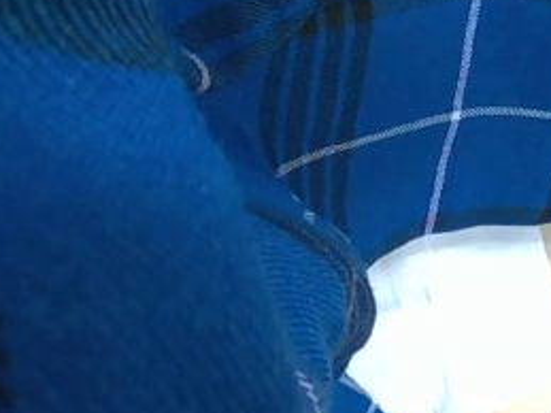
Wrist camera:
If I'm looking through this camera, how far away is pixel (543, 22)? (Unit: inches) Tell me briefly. It's roughly 10.5 inches from the lens.
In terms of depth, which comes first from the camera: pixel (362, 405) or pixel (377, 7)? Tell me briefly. pixel (377, 7)
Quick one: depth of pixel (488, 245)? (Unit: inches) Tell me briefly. It's about 13.6 inches away.
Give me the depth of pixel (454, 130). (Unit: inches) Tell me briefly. The camera is 11.2 inches from pixel (454, 130).
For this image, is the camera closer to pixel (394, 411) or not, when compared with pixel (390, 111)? no
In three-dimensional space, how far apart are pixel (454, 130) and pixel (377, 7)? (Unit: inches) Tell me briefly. Estimated: 2.5 inches.
